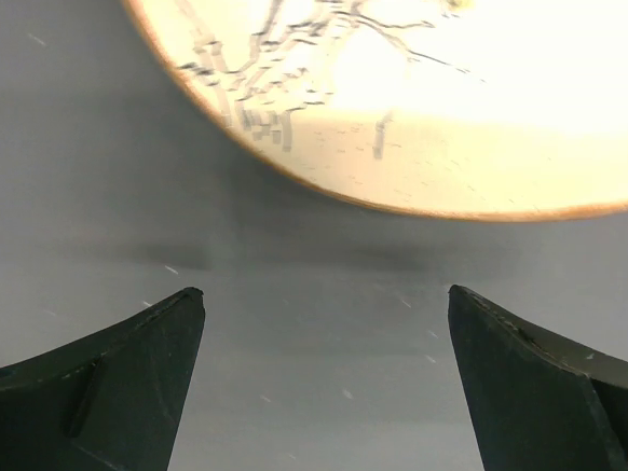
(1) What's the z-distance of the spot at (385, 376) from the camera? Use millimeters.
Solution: 178 mm
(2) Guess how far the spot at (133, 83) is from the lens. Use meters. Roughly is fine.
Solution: 0.14 m
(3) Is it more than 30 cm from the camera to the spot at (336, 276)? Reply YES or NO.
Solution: NO
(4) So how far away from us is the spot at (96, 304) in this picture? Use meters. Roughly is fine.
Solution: 0.18 m
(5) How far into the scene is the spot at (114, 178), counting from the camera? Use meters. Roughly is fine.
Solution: 0.15 m
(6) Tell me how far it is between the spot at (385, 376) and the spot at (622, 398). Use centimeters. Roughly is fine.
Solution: 12 cm
